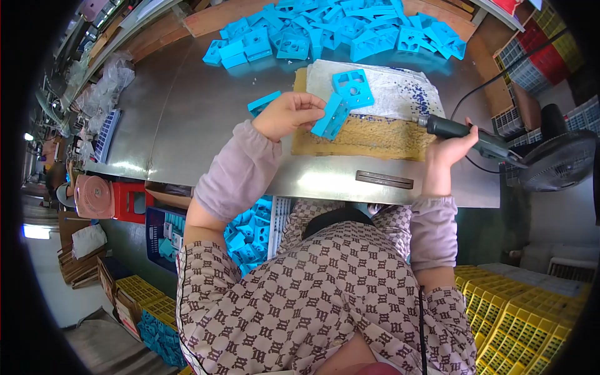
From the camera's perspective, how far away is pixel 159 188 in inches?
39.44

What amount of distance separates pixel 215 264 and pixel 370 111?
44.1 cm

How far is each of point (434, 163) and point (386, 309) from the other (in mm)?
262

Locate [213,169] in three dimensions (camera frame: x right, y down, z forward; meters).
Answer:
(-0.168, -0.021, 0.282)

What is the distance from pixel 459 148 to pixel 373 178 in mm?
203

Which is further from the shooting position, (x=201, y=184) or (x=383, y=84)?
(x=383, y=84)

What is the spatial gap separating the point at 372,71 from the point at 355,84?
8.3 centimetres

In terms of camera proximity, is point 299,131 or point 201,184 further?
point 299,131

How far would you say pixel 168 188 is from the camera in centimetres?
93.5

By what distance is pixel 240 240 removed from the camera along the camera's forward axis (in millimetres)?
822

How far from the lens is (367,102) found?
0.412m

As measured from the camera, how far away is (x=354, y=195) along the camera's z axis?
0.435 metres

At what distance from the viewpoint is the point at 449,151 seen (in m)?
0.289

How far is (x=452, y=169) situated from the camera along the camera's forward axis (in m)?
0.444

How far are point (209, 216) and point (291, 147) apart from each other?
0.812 feet

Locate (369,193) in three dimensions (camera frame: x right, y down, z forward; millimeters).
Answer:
(123, 27, 433)

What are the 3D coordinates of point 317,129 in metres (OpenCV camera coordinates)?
(0.003, -0.090, 0.318)

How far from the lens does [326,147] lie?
0.432 metres

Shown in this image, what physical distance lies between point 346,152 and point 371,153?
0.057 metres

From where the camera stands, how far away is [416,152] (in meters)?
0.421
